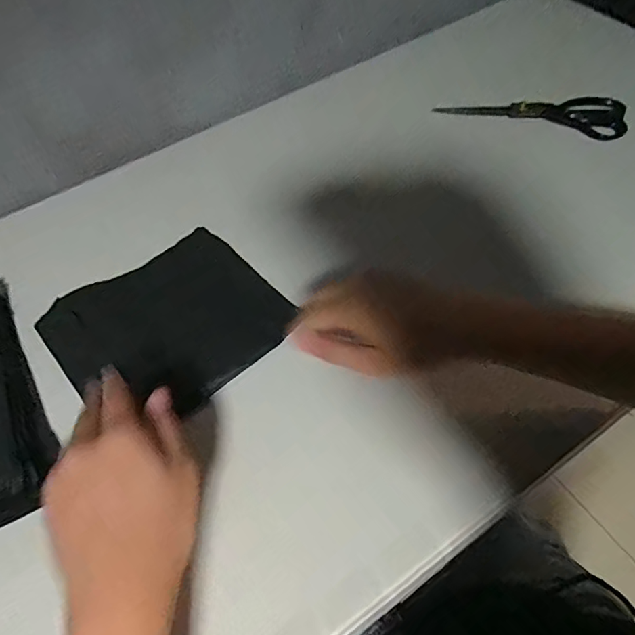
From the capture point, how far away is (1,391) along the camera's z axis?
0.442 m

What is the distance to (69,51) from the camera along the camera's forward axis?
549 millimetres

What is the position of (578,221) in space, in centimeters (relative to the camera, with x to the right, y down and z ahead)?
(37.3, -13.7, 68.2)

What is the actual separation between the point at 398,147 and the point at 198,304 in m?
0.421

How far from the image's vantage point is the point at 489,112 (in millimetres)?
664

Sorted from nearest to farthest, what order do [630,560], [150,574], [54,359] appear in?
[150,574] < [54,359] < [630,560]

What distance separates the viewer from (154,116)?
64.1 cm

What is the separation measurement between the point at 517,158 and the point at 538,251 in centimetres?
14.6

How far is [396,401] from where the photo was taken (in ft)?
1.407

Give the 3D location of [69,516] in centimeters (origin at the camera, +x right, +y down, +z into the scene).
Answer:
(-13.7, 11.0, 26.4)

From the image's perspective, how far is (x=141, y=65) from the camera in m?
0.601

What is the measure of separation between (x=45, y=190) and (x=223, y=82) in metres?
0.278

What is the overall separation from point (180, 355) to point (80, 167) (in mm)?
310

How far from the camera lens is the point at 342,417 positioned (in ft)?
1.453

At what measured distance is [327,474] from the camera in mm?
425

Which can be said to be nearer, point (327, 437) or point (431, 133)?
point (327, 437)

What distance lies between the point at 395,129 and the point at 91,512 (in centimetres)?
65.6

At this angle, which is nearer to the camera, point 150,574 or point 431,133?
point 150,574

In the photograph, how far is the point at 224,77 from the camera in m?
0.665

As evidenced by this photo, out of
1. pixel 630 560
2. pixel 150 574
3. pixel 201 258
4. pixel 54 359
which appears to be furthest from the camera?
pixel 630 560

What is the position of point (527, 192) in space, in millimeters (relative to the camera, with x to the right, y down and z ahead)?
(311, -186, 709)

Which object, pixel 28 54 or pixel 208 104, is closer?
pixel 28 54

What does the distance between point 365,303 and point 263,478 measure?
0.188m
